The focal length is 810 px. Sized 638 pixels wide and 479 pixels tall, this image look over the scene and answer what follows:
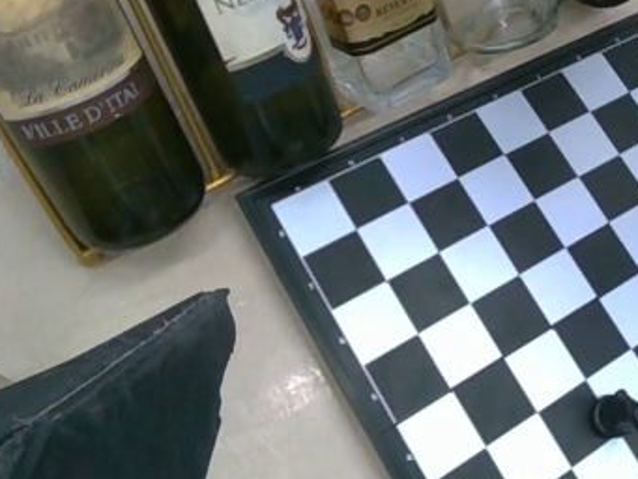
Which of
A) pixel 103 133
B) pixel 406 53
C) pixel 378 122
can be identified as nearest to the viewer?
pixel 103 133

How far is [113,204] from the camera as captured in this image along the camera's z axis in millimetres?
432

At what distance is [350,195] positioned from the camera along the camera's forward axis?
48.5 cm

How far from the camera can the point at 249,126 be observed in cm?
44.6

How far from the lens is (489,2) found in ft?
1.571

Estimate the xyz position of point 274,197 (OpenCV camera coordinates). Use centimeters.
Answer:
(-2.4, -2.5, 48.2)

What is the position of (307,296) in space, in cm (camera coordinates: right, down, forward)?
(-0.4, 3.1, 46.6)

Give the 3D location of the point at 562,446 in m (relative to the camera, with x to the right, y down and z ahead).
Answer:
(0.135, 0.116, 0.441)

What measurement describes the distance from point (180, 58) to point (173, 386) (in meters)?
0.331

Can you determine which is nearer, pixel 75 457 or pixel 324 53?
pixel 75 457

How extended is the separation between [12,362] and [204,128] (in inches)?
6.11

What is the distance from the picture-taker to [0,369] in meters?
0.468

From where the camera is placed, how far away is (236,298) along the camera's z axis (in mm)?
482

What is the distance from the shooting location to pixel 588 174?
19.46 inches

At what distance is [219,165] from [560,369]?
229mm

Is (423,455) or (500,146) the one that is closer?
(423,455)

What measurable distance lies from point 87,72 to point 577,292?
0.949 feet

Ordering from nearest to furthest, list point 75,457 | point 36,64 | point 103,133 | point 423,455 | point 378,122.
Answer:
point 75,457
point 36,64
point 103,133
point 423,455
point 378,122

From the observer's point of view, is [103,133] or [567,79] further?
[567,79]

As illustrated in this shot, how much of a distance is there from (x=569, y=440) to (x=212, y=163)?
0.255 meters

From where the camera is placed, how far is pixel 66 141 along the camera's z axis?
1.342 feet

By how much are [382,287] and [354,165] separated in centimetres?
7.7

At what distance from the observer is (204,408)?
0.144 m
